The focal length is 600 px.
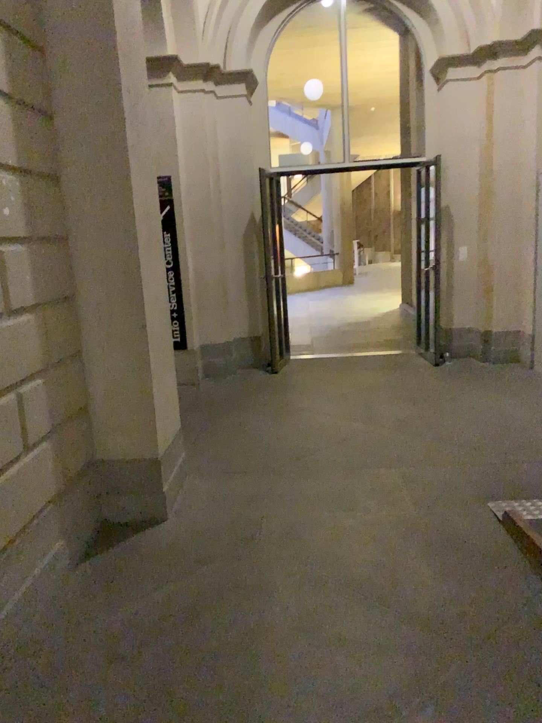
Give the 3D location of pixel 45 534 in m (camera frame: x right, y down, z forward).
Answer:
(-0.95, 0.76, 2.54)

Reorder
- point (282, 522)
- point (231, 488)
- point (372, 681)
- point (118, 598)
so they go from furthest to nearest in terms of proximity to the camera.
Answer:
point (231, 488), point (282, 522), point (118, 598), point (372, 681)

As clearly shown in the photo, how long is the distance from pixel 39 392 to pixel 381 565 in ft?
5.39

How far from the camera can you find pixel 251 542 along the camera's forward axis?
9.49ft

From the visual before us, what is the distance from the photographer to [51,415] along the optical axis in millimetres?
2615

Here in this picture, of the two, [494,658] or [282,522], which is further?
[282,522]

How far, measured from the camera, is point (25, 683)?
203 centimetres

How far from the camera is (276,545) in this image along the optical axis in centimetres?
285

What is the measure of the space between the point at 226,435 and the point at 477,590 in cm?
245

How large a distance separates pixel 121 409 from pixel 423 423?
2.34 m

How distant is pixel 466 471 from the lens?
354cm

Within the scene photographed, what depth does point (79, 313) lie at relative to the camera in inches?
117

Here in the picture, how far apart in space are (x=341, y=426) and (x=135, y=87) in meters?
2.71

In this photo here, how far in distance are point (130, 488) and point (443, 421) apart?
2421 millimetres

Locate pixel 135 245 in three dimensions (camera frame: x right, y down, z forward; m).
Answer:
(-0.68, -0.55, 3.04)

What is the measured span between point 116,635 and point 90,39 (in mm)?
2592

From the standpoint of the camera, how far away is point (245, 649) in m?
2.13

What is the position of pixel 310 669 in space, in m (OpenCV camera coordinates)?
(0.14, 1.06, 2.02)

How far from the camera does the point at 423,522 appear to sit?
297 cm

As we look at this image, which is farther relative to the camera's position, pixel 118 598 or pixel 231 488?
pixel 231 488

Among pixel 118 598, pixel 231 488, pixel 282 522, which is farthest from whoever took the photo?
pixel 231 488

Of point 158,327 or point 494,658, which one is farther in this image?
point 158,327

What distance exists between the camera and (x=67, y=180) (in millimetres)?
2906
